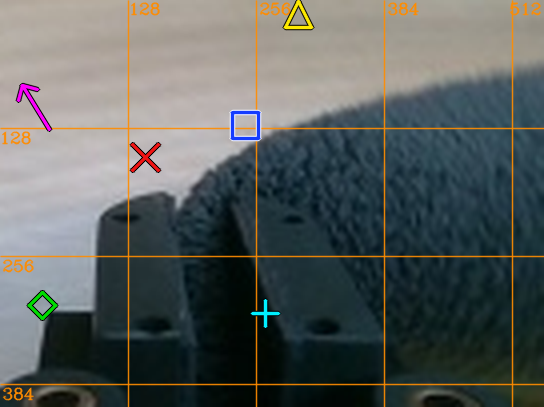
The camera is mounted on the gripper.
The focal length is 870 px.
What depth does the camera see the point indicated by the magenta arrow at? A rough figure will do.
0.15 m
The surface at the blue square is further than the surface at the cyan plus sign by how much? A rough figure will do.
0.10 m
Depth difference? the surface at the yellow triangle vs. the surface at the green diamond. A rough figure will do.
0.08 m
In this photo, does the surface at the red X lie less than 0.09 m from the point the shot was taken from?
no
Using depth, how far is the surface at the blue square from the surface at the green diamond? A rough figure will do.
0.06 m
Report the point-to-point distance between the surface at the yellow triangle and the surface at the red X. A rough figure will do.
0.07 m
